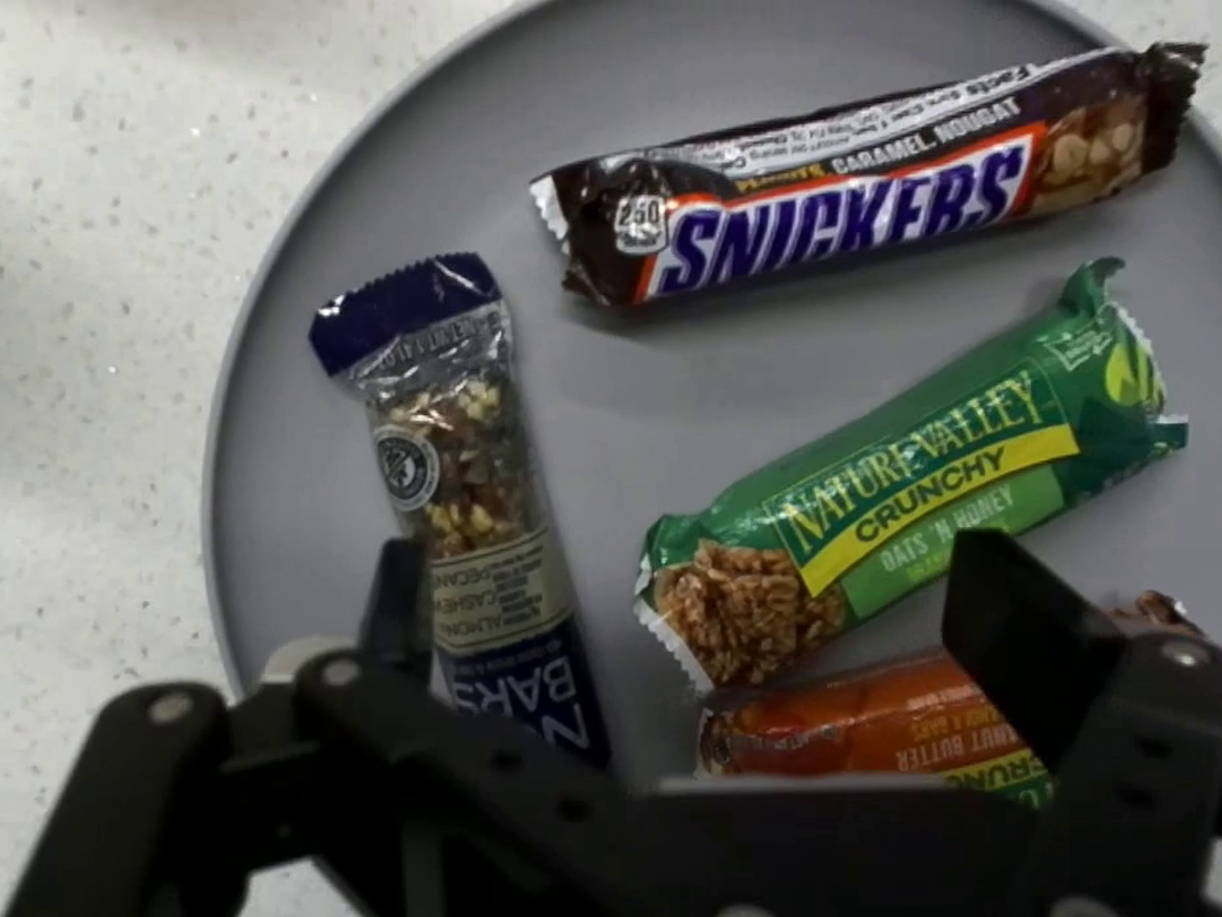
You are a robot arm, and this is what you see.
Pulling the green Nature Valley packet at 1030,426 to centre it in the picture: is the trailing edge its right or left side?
right
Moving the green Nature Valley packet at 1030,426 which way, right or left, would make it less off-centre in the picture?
left
